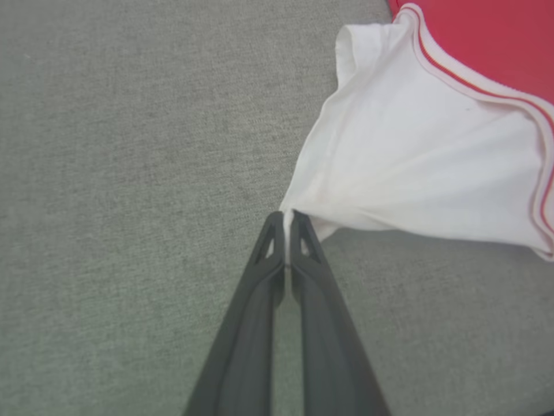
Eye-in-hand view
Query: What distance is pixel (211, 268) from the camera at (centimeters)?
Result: 12.9 centimeters
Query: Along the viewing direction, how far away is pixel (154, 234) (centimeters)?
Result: 13.5 centimeters
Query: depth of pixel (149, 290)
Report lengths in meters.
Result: 0.129 meters
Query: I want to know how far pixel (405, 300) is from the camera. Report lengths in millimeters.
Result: 121 millimeters
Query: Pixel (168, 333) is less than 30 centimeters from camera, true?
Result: yes
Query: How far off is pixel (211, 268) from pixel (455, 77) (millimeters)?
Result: 161 millimeters
